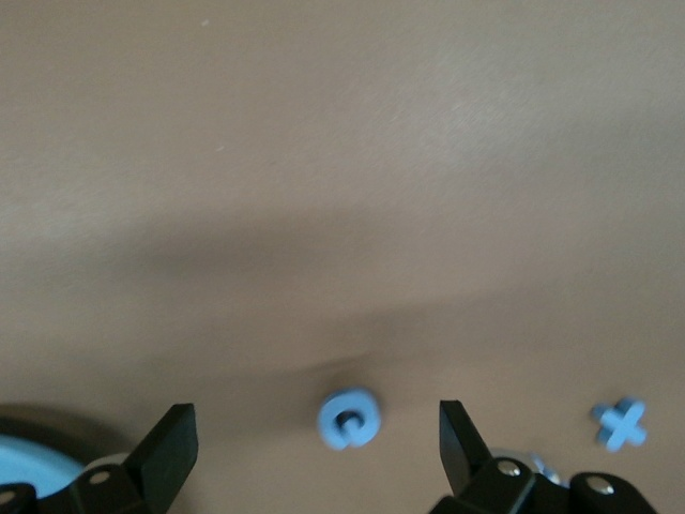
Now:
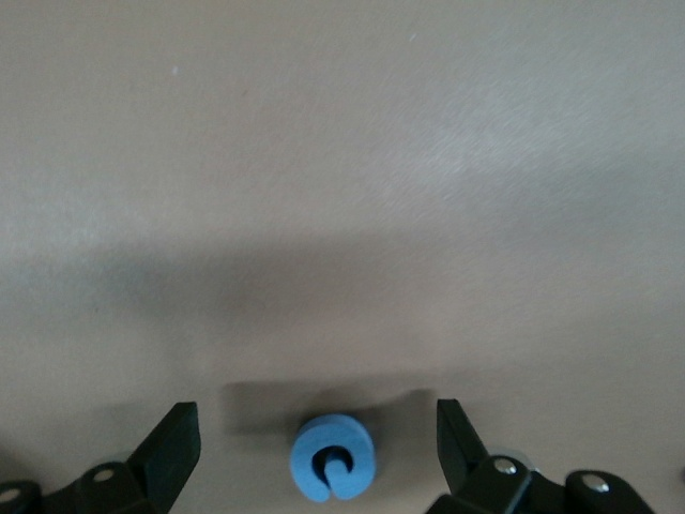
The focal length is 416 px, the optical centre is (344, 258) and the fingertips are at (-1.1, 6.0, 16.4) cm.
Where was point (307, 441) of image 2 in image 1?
[330, 409]
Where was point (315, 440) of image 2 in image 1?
[336, 407]
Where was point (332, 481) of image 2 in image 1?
[348, 434]
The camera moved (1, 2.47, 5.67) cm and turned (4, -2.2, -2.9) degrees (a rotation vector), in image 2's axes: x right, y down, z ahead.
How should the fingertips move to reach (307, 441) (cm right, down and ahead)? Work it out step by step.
In image 1: (330, 409)
Lens distortion: small
Corrected for the turn = (330, 409) rotated by (-4, 2.2, 2.9) degrees = (337, 442)
Parallax in x = 337 - 307 = 30 px
Pixels from centre = 337 - 344 = -7 px
Depth = (focal length * move right - pixels from centre * move ahead) / parallax = (416 * 1 - (-7) * 5.67) / 30 = (416 - (-39.69)) / 30 = 455.69 / 30 = 15.2 cm
Right of the camera = (x - centre x) * depth / focal length = (307 - 344) * 15.2 / 416 = -1.4 cm
Down from the camera = (y - centre y) * depth / focal length = (441 - 258) * 15.2 / 416 = 6.7 cm
From the fingertips = (right, down, depth) - fingertips = (-1.4, 6.7, 15.2) - (-1.1, 6.0, 16.4) = (-0.3, 0.7, -1.2) cm
Is that point where the fingertips would close? yes
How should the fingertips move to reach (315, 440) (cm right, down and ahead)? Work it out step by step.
In image 1: (336, 407)
Lens distortion: small
Corrected for the turn = (336, 407) rotated by (-4, 2.2, 2.9) degrees = (343, 440)
Parallax in x = 343 - 315 = 28 px
Pixels from centre = 343 - 344 = -1 px
Depth = (focal length * move right - pixels from centre * move ahead) / parallax = (416 * 1 - (-1) * 5.67) / 28 = (416 - (-5.67)) / 28 = 421.67 / 28 = 15.1 cm
Right of the camera = (x - centre x) * depth / focal length = (315 - 344) * 15.1 / 416 = -1.1 cm
Down from the camera = (y - centre y) * depth / focal length = (440 - 258) * 15.1 / 416 = 6.6 cm
From the fingertips = (right, down, depth) - fingertips = (-1.1, 6.6, 15.1) - (-1.1, 6.0, 16.4) = (0.0, 0.6, -1.3) cm
Is that point where the fingertips would close? yes
